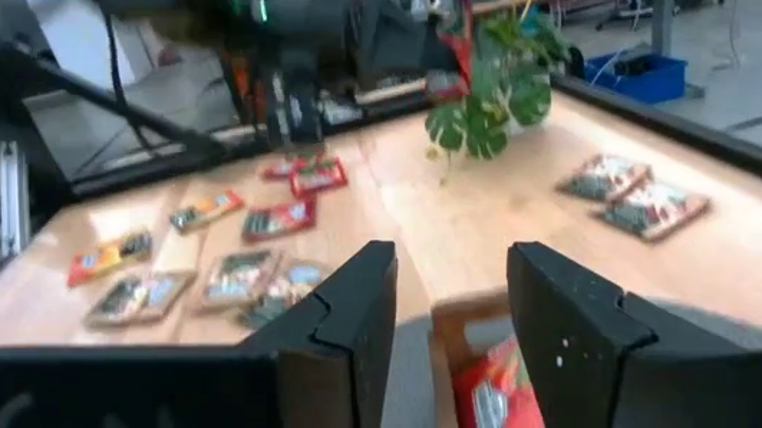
Hey, is the red sachet at pixel (498, 392) within 18 centimeters of your fingertips right now? yes
